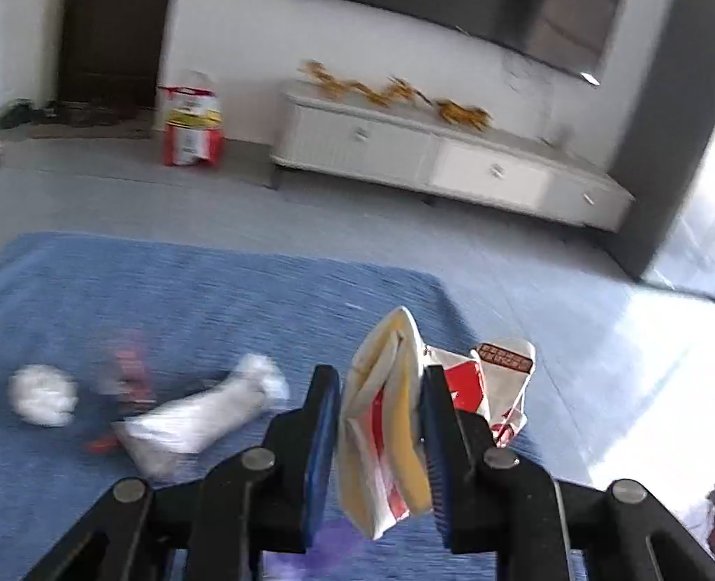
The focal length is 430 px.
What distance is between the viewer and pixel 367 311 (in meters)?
0.486

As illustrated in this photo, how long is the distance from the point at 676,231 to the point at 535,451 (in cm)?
199.1

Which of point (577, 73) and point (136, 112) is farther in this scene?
point (136, 112)

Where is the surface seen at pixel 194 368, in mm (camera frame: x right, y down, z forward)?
(-148, 71, 367)

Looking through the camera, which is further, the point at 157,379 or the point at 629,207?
the point at 629,207

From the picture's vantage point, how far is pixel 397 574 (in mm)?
261

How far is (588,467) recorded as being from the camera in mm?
922

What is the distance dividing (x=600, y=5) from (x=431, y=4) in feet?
2.894

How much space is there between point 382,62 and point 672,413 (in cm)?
182.2

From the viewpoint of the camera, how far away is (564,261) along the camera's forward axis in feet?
6.102

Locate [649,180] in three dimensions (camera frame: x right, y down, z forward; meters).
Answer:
(1.520, -0.555, 1.813)

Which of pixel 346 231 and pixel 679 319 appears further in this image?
pixel 679 319

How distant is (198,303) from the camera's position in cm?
43.1

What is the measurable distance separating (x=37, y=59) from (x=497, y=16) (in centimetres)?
255.6

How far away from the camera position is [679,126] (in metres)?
1.591

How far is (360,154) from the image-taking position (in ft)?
5.503

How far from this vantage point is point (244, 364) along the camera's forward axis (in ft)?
1.164

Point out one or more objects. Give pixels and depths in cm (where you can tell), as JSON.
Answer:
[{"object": "white wad", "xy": [41, 393], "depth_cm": 26.5}, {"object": "blue rug", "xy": [1, 493]}, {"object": "long white wrapper", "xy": [196, 419], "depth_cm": 30.5}]
